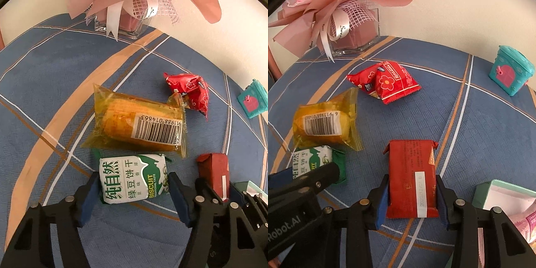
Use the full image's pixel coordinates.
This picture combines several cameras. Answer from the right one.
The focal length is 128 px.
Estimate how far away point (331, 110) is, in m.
0.104
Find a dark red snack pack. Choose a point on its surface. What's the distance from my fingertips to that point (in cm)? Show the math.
Where the fingertips would meet: pixel (411, 179), depth ≈ 12.9 cm
Dark red snack pack: pixel (410, 164), depth ≈ 10.6 cm
Ahead = object depth − fingertip depth = 10.6 − 12.9 = -2.3 cm
Right of the fingertips ≈ -0.1 cm
Down from the fingertips ≈ -2.0 cm
Total distance = √(ahead² + right² + down²) = √((-2.3)² + (-0.1)² + (-2.0)²) = 3.0 cm
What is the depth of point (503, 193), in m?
0.111
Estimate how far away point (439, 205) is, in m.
0.086
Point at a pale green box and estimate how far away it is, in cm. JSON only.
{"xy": [480, 195], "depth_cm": 10.1}
